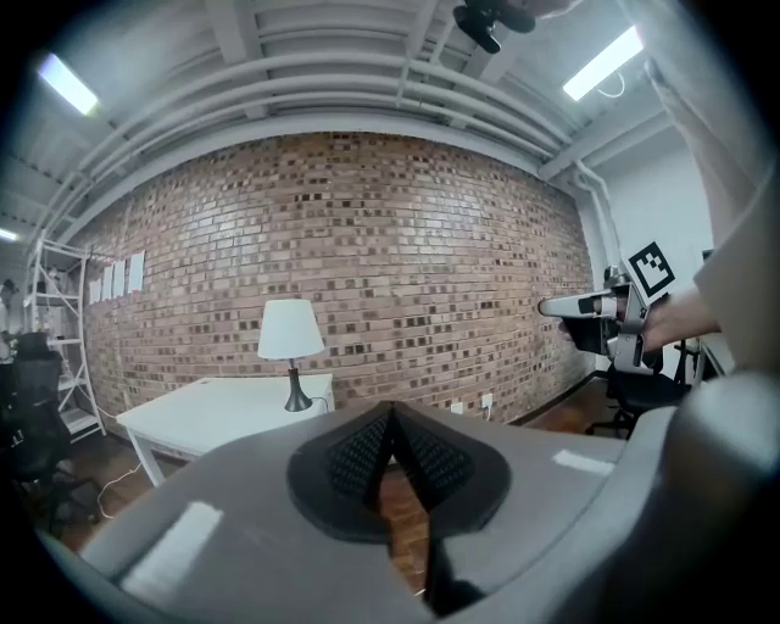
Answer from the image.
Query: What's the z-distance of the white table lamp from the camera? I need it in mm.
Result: ~490 mm
